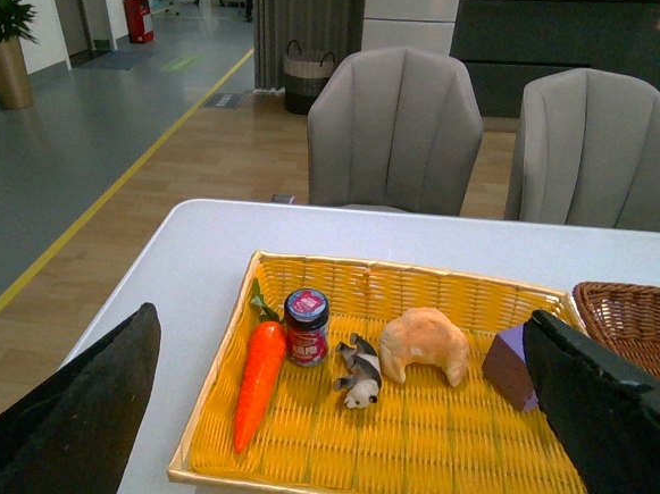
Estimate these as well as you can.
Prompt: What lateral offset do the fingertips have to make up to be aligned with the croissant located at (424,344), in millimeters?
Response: right 127 millimeters

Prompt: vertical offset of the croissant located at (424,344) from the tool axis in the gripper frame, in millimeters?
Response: down 274 millimeters

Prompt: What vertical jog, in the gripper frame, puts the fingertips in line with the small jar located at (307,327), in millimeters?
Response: down 244 millimeters

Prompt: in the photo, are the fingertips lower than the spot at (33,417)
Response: no

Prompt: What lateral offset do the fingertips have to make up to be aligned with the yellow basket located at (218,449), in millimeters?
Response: left 76 millimeters

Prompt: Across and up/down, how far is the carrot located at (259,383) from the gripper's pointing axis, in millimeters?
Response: left 44 millimeters and down 290 millimeters

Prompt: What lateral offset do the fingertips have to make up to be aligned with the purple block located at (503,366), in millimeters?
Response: right 203 millimeters

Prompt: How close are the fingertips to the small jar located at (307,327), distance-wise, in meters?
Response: around 0.361 meters

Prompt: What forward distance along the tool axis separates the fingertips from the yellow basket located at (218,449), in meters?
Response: around 0.169 meters

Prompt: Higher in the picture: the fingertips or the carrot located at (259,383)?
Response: the fingertips

